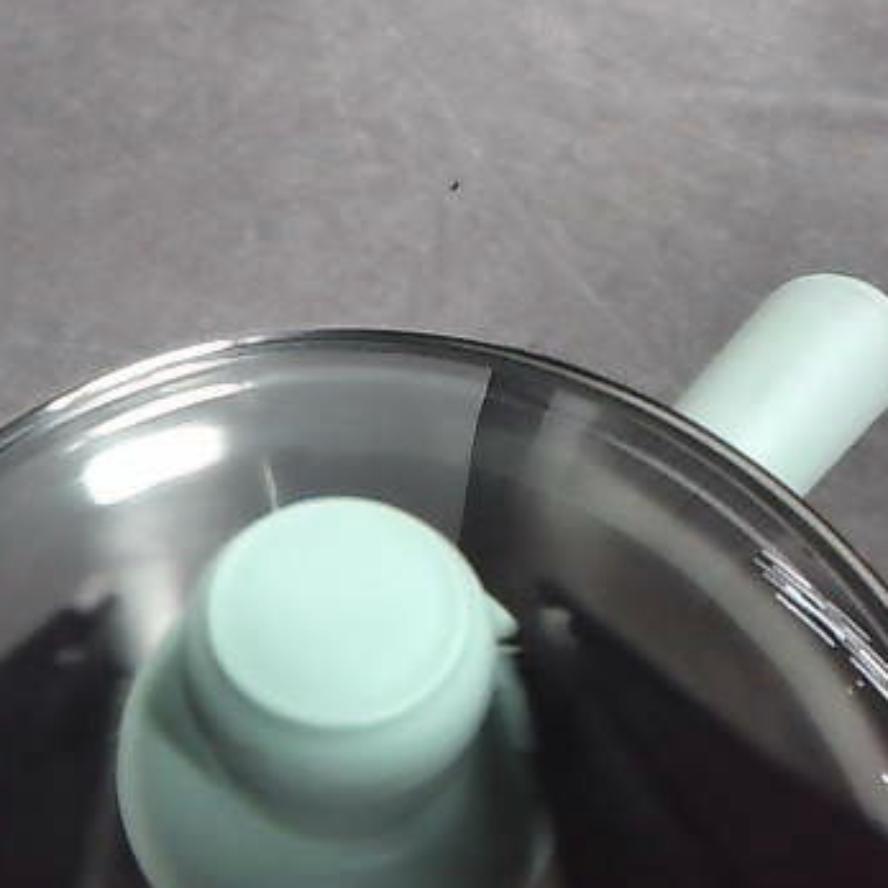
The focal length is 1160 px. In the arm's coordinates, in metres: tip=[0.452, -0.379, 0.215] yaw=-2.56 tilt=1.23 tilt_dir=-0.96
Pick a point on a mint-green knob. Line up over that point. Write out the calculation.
Mint-green knob: pixel (339, 648)
Where the gripper would land: (327, 623)
Offset right in the image: about 0.002 m
Offset up in the image: about -0.010 m
Image right, in the arm's axes = (cos(yaw), sin(yaw)) = (cos(-2.56), sin(-2.56)) = (-0.836, -0.549)
Image up, in the arm's axes = (-sin(yaw), cos(yaw)) = (0.549, -0.836)
Move = offset right * image right + offset up * image up = 0.002 * (-0.836, -0.549) + (-0.010) * (0.549, -0.836) = (-0.007, 0.007) m
Target = tip + move = (0.452, -0.379) + (-0.007, 0.007) = (0.445, -0.372) m
Distance to move = sqrt((-0.007)^2 + 0.007^2) = 0.010 m
Lined up to begin with (within 0.02 m)? 0.010 < 0.02, so yes
